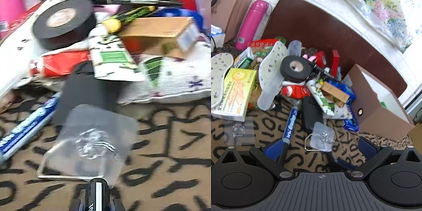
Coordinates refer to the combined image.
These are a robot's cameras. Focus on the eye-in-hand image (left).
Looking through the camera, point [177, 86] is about 23.7 cm away.
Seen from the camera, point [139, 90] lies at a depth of 24.6 cm.
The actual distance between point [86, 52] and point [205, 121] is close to 14.5 cm.
